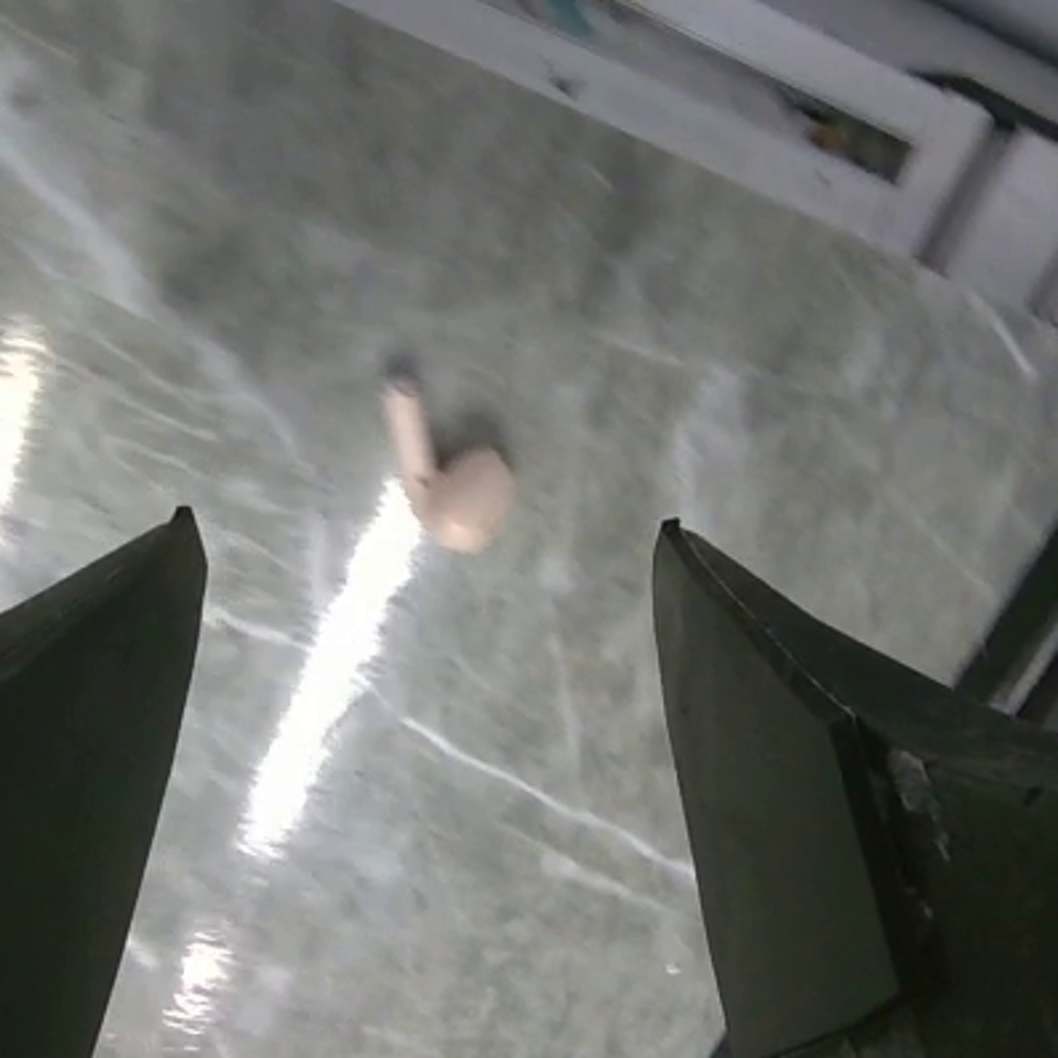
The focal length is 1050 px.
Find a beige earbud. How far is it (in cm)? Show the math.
Pixel: (459, 502)
Opposite edges: (386, 428), (502, 527)
Span in pixels = √((502 - 386)² + (527 - 428)²) = 153 px
Actual span ≈ 2.8 cm
Distance = focal length × actual span / span in pixels = 1050 × 2.8 / 153 = 19.2 cm
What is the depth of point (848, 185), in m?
0.20
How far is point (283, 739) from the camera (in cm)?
20.3
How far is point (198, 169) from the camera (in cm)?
16.2
